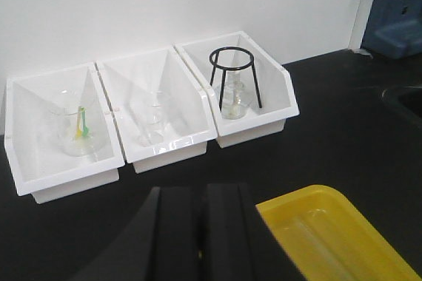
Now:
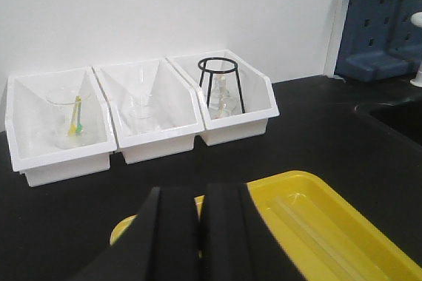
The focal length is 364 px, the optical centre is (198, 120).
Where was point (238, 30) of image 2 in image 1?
[253, 9]
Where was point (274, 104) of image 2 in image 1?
[293, 102]
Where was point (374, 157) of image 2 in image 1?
[403, 159]
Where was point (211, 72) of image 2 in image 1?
[224, 69]
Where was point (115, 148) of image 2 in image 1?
[122, 163]
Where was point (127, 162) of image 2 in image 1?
[137, 171]
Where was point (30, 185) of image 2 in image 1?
[38, 202]
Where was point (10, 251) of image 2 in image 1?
out of view
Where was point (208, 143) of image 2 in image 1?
[221, 146]
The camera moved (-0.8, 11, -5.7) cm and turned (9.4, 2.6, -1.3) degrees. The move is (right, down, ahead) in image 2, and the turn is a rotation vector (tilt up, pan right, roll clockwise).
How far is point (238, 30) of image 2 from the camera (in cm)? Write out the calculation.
In image 1: (253, 9)
Lens distortion: small
With the camera's turn undone = (253, 9) rotated by (-9.4, -2.6, 1.3) degrees = (236, 73)
Parallax in y = 73 − 30 = 43 px
Pixels from centre = 73 − 120 = -47 px
Depth = (focal length × move down − pixels from centre × move ahead) ÷ parallax = (364 × 11 − (-47) × (-5.7)) ÷ 43 = (4004 − 267.9) ÷ 43 = 3736.1 ÷ 43 = 86.9 cm
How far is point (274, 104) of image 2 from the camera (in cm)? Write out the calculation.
In image 1: (293, 102)
Lens distortion: small
With the camera's turn undone = (293, 102) rotated by (-9.4, -2.6, 1.3) degrees = (276, 164)
Parallax in y = 164 − 104 = 60 px
Pixels from centre = 164 − 120 = 44 px
Depth = (focal length × move down − pixels from centre × move ahead) ÷ parallax = (364 × 11 − 44 × (-5.7)) ÷ 60 = (4004 − (-250.8)) ÷ 60 = 4254.8 ÷ 60 = 70.9 cm
